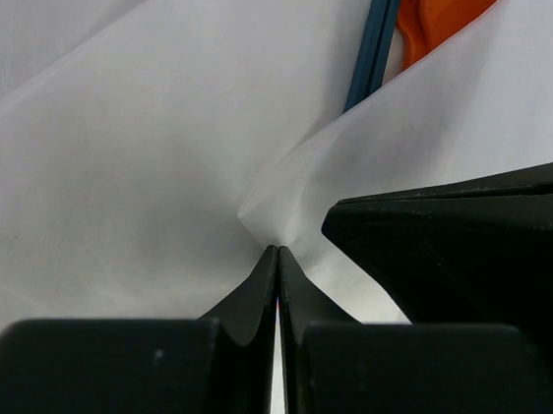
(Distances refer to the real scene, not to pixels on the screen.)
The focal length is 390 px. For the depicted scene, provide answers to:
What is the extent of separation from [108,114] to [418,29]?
4.40 inches

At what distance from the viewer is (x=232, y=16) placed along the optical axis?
0.380ft

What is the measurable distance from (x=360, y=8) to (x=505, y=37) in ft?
0.260

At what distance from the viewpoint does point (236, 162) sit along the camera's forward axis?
0.132 meters

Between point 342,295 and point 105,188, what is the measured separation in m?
0.108

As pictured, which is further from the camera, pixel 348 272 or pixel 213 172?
pixel 348 272

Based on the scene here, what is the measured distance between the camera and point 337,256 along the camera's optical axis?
162mm

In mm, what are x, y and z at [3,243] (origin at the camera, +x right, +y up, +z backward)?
(-77, -10, -109)

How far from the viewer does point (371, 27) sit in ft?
0.441

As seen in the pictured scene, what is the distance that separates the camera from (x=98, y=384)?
0.031 metres

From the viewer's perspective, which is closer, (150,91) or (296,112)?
(150,91)

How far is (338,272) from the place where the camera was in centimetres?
16.5

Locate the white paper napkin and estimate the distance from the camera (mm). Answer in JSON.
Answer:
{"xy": [145, 171], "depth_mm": 120}

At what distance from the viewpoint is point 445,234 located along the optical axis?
0.314ft

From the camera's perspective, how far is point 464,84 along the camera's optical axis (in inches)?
6.50

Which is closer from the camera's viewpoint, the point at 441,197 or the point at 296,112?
the point at 441,197

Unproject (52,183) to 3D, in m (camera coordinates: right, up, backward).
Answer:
(-0.063, 0.007, -0.110)

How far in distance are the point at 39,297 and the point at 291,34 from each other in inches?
4.51
